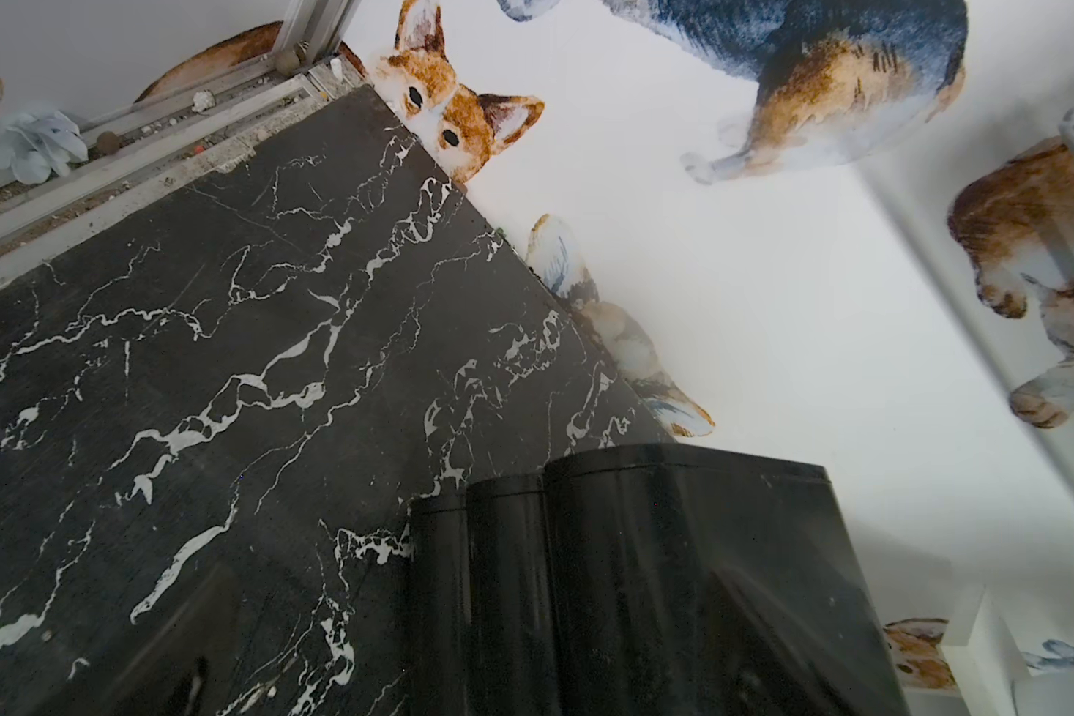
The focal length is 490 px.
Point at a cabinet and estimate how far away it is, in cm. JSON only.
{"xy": [619, 570], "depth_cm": 17.9}
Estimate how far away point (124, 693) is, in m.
0.066
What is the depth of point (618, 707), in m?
0.064
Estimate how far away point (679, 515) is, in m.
0.181
